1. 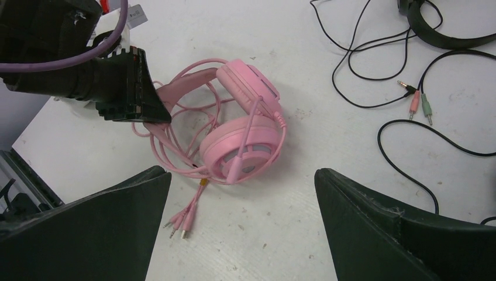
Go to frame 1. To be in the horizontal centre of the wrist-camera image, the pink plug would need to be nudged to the left.
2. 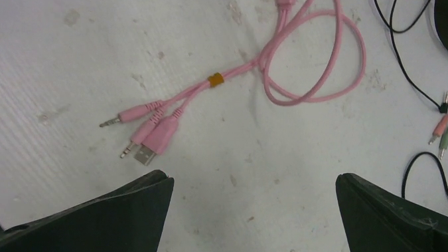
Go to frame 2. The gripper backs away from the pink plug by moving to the right.
